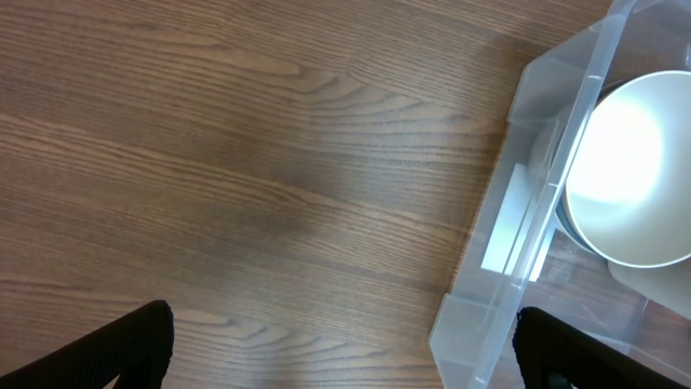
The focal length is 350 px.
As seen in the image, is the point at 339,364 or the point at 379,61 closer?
the point at 379,61

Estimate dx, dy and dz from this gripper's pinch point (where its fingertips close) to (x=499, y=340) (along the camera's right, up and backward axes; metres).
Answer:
(0.116, -0.076, -0.169)

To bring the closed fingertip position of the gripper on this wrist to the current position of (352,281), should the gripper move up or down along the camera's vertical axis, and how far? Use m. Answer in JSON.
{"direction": "down", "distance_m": 0.062}

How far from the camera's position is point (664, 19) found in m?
0.251

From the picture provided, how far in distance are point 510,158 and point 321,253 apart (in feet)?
0.764

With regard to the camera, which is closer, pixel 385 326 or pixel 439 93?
pixel 439 93

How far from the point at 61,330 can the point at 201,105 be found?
0.293 m

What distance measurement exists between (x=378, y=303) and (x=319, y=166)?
0.169 metres

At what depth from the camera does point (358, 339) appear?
40.6 centimetres

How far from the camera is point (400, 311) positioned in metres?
0.405

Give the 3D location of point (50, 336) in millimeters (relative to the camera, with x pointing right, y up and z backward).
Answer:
(-327, -155, -382)

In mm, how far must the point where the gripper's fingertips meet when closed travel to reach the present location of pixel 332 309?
318

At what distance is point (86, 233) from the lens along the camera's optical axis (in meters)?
0.369

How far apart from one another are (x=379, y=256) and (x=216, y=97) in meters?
0.242

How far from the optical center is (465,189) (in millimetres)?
390

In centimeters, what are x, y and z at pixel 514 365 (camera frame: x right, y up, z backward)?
(20.3, -20.7, -42.3)

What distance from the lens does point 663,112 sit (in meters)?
0.329

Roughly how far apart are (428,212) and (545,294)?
17.7 centimetres

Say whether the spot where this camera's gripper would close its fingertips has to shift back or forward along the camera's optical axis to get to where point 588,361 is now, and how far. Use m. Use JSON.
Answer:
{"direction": "back", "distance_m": 0.028}

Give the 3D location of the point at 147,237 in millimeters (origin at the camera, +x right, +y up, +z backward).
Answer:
(-215, -44, -374)

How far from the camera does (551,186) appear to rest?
25.6cm

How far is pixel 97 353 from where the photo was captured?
0.067 m

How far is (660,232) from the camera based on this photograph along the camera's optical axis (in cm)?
34.2

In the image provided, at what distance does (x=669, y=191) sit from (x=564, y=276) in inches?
5.33
